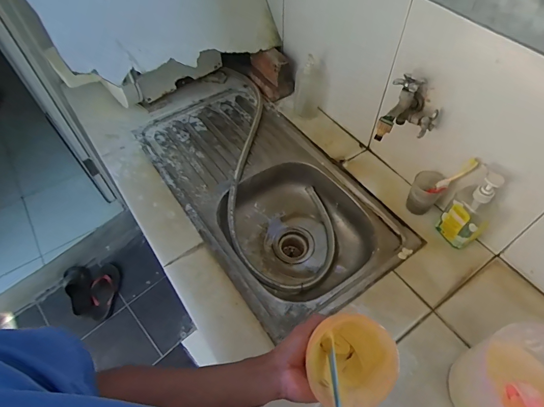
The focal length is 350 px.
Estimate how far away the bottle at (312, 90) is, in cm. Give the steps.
Edge pixels: (312, 54), (306, 119)
Physical size ≈ 18.2 cm
Size in pixels = √((312 − 306)² + (119 − 54)²) = 65 px
Distance from the camera = focal length × physical size ÷ size in pixels = 350 × 18.2 ÷ 65 = 98.0 cm
